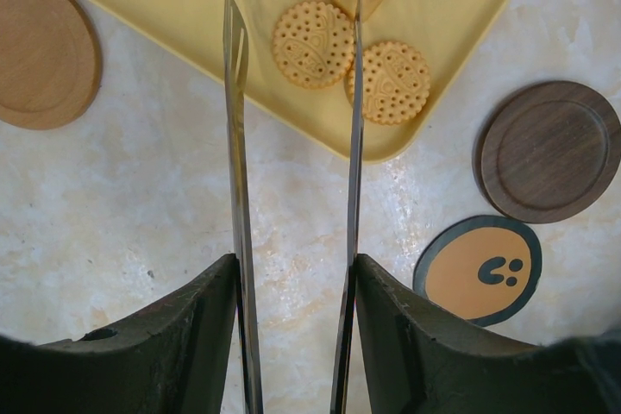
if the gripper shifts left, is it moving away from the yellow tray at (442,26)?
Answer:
yes
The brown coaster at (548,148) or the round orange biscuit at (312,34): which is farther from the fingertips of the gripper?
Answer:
the brown coaster
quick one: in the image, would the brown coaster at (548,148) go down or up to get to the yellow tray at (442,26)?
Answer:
up
